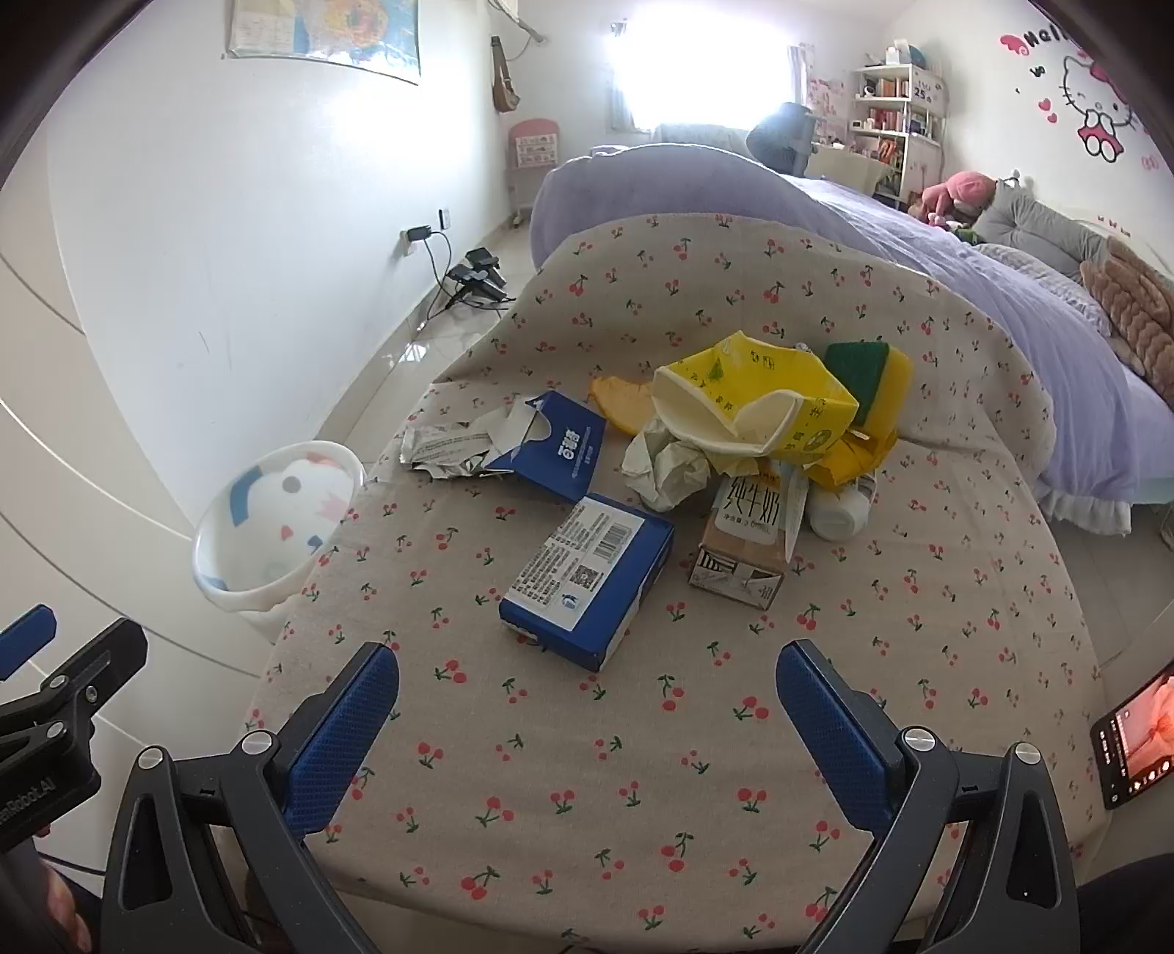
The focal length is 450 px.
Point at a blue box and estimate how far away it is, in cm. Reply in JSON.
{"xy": [577, 597], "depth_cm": 21.7}
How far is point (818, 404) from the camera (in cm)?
17.5
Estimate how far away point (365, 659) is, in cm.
9.3
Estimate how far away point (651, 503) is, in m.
0.248
